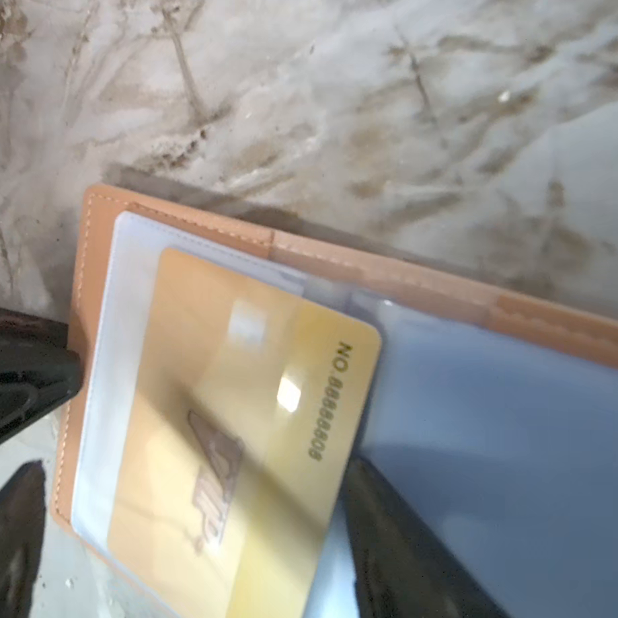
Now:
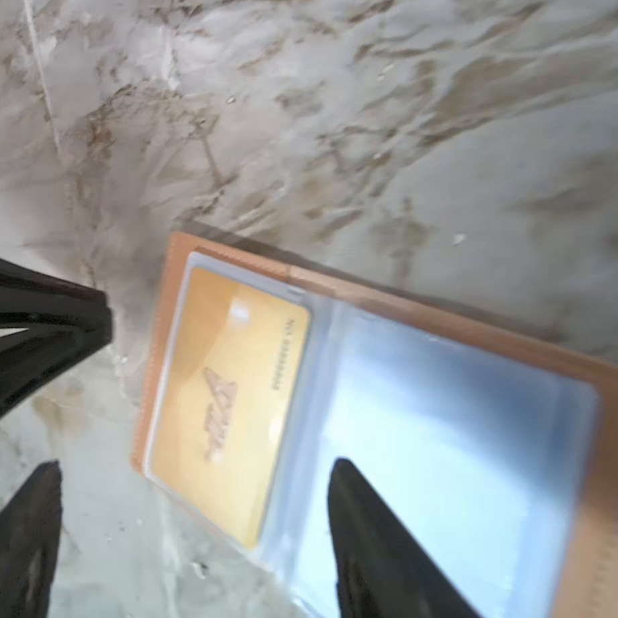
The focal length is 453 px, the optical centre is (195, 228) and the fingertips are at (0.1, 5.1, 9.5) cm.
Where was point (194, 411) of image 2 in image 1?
[175, 473]
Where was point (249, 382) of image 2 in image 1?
[265, 442]
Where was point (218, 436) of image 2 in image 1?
[214, 517]
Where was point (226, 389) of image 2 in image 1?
[225, 448]
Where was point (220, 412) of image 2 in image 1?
[218, 482]
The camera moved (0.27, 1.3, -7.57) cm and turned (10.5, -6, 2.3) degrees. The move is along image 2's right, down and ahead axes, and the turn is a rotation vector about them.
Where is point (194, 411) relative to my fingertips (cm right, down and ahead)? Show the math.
Match in image 1: (175, 473)
Lens distortion: small
Corrected for the turn = (175, 473) rotated by (-10.5, 6, -2.3) degrees = (236, 594)
Parallax in y = 594 - 411 = 183 px
Pixels from centre = 594 - 228 = 366 px
Depth = (focal length * move down - pixels from centre * move ahead) / parallax = (453 * 1.3 - 366 * (-7.57)) / 183 = (588.9 - (-2770.62)) / 183 = 3359.52 / 183 = 18.4 cm
Right of the camera ≈ 0.0 cm
Down from the camera ≈ 7.0 cm
From the fingertips = (right, down, depth) - fingertips = (0.0, 7.0, 18.4) - (0.1, 5.1, 9.5) = (-0.1, 1.9, 8.9) cm
Is that point where the fingertips would close? no
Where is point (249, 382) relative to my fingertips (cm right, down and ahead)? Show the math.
Match in image 1: (265, 442)
Lens distortion: small
Corrected for the turn = (265, 442) rotated by (-10.5, 6, -2.3) degrees = (338, 557)
Parallax in y = 557 - 382 = 175 px
Pixels from centre = 557 - 228 = 329 px
Depth = (focal length * move down - pixels from centre * move ahead) / parallax = (453 * 1.3 - 329 * (-7.57)) / 175 = (588.9 - (-2490.53)) / 175 = 3079.43 / 175 = 17.6 cm
Right of the camera ≈ 2.1 cm
Down from the camera ≈ 5.6 cm
From the fingertips = (right, down, depth) - fingertips = (2.1, 5.6, 17.6) - (0.1, 5.1, 9.5) = (2.0, 0.5, 8.1) cm
Is that point where the fingertips would close? no
